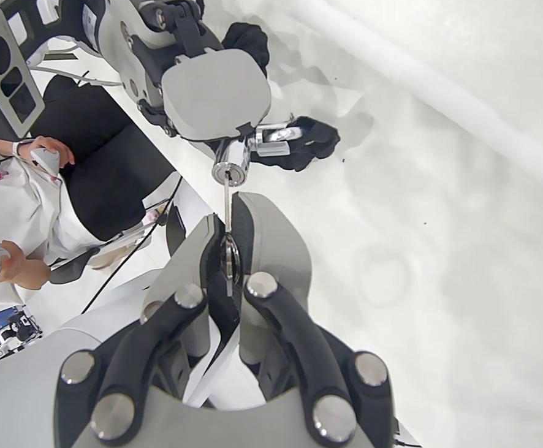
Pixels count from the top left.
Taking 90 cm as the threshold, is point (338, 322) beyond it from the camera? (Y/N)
N
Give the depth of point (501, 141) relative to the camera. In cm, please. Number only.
17
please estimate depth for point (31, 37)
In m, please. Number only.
0.15
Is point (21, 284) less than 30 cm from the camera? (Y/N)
N
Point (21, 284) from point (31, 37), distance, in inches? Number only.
31
